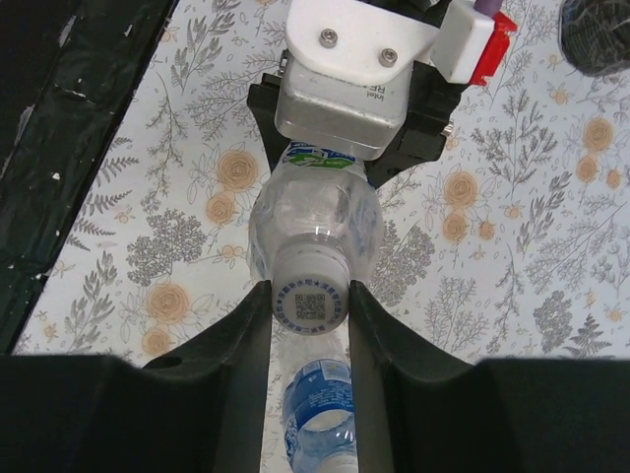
The real-world width of the QR code at pixel column 309, row 304 is close to 1.0 cm.
Width-wise, the white cap at pixel column 311, row 273 comes in at 2.7 cm.
Between the bottle at pixel column 316, row 221 and the white cap at pixel column 311, row 273, the greater distance from the camera belongs to the bottle.
The QR code at pixel column 309, row 304 has a depth from the camera of 14.0 cm.
Straight-line distance, the bottle at pixel column 316, row 221 to the white cap at pixel column 311, row 273: 3.1 cm.
